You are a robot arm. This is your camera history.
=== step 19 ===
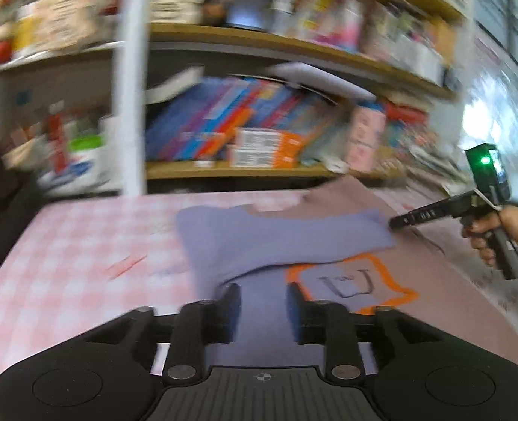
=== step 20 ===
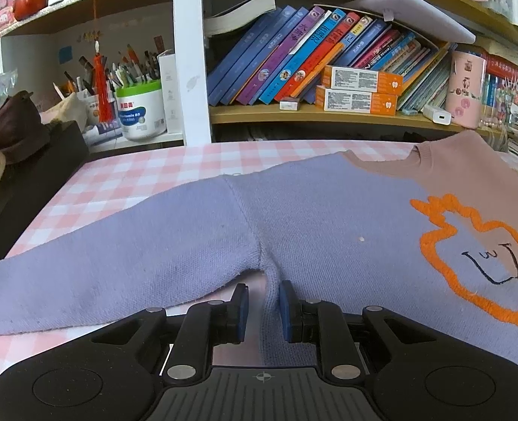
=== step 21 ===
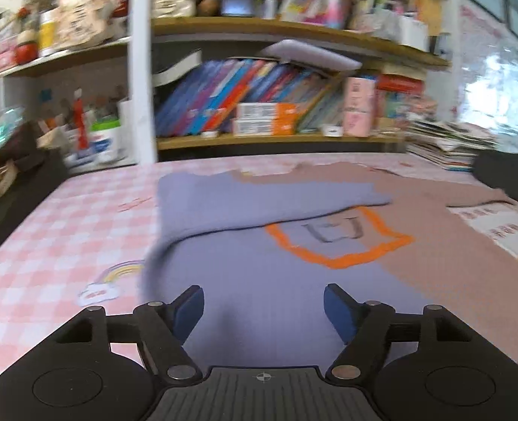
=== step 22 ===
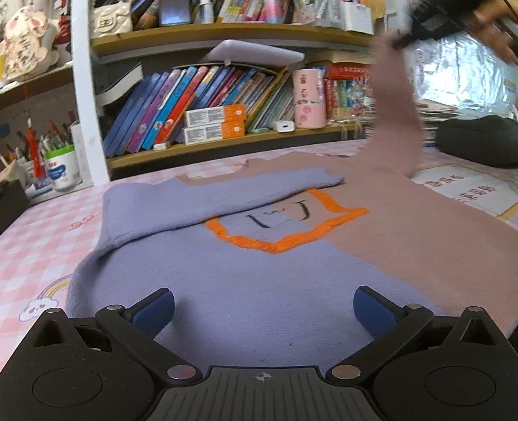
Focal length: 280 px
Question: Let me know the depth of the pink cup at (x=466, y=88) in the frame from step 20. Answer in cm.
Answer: Somewhere near 42.3 cm.

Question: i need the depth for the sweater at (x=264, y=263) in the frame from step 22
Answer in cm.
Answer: 19.7 cm from the camera.

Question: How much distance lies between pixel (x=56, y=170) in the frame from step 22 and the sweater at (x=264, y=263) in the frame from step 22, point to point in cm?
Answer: Just about 61.6 cm.

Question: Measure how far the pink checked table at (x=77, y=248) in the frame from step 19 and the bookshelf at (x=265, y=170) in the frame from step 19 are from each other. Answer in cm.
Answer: Straight line: 41.1 cm.

